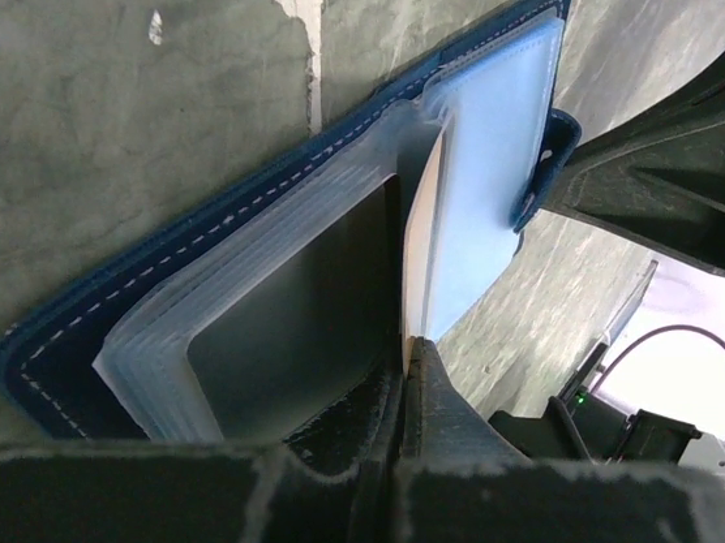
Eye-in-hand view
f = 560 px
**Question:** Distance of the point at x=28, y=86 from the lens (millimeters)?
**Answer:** 70 millimeters

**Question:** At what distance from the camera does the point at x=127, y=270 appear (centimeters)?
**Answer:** 8.7 centimeters

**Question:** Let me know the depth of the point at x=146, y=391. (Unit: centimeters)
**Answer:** 8.7 centimeters

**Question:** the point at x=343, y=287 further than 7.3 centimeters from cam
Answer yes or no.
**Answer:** Yes

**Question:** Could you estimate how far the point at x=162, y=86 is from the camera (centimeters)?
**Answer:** 8.2 centimeters

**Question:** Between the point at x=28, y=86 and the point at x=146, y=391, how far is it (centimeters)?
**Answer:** 4.3 centimeters

